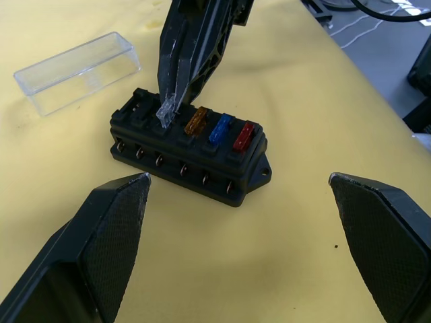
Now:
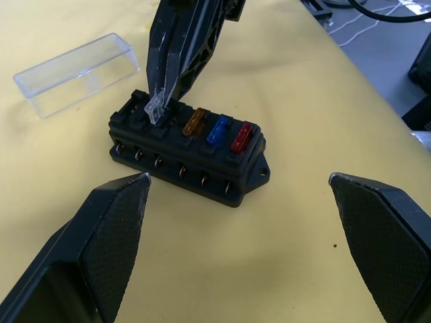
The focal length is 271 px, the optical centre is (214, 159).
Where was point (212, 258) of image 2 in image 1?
[213, 258]
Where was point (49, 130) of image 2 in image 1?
[49, 128]
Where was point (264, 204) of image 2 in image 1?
[266, 205]
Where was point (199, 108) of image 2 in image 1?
[201, 107]
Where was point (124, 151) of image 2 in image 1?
[125, 149]
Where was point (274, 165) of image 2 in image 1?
[276, 165]
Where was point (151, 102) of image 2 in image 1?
moved
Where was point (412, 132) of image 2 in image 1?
[413, 134]
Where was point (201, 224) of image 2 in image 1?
[202, 224]
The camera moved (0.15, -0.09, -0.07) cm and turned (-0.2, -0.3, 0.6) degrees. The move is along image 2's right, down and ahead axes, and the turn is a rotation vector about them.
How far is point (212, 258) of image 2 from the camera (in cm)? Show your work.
Match in image 1: (213, 258)
Lens distortion: small
With the camera's turn undone = (213, 258) rotated by (0.2, 0.3, -0.6) degrees = (215, 257)
Shift in x = 215 − 212 = 3 px, too small to triangulate
Depth by eye ≈ 14.2 cm
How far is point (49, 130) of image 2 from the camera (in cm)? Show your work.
Match in image 1: (49, 128)
Lens distortion: small
With the camera's turn undone = (49, 128) rotated by (0.2, 0.3, -0.6) degrees = (51, 129)
Shift in x = 51 − 49 = 2 px, too small to triangulate
Depth by eye ≈ 19.9 cm
